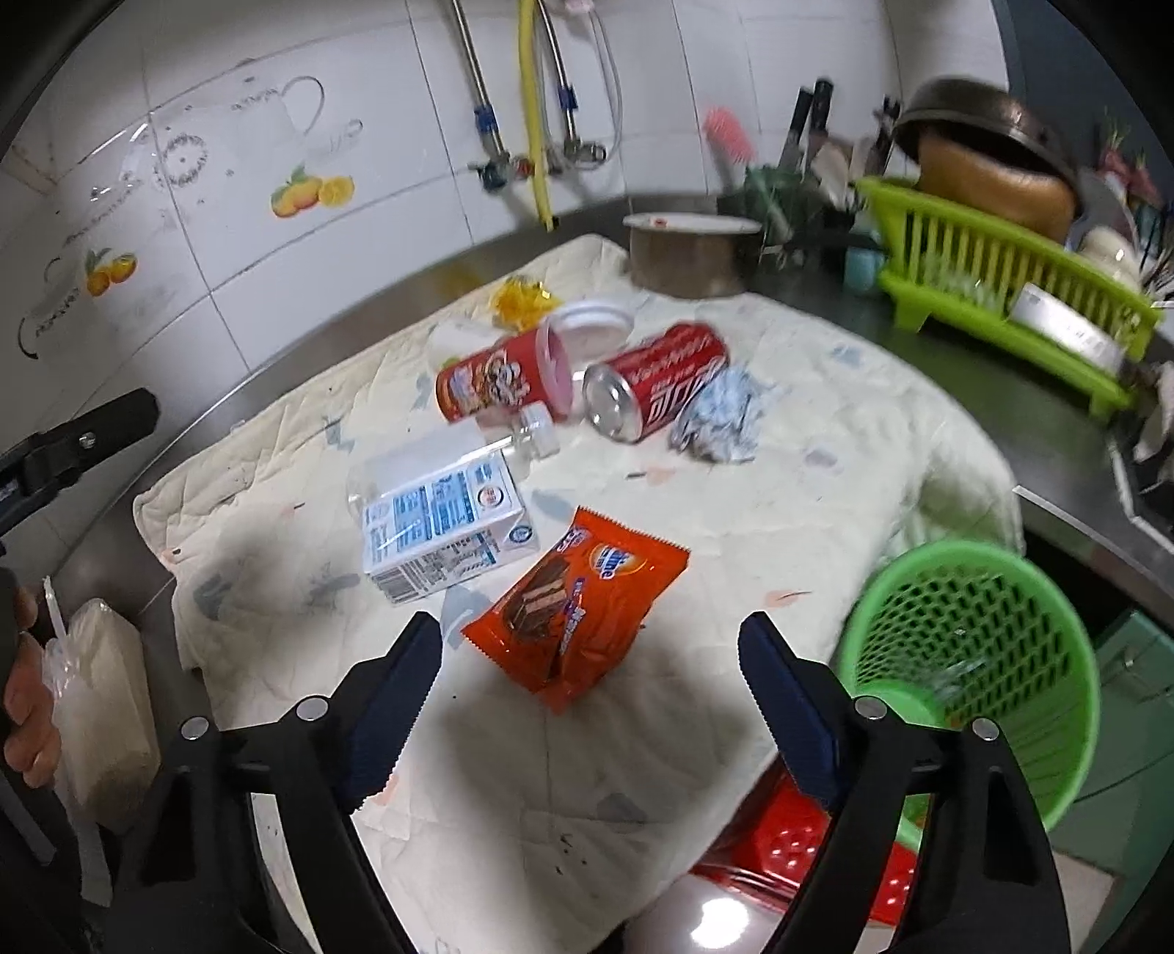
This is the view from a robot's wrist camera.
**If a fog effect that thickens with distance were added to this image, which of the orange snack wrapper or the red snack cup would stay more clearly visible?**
the orange snack wrapper

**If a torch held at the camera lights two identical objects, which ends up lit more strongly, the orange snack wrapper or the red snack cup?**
the orange snack wrapper

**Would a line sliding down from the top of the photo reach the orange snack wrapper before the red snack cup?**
no

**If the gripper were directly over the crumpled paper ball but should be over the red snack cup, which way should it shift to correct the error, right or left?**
left

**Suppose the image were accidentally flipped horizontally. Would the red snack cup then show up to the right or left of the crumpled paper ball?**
right

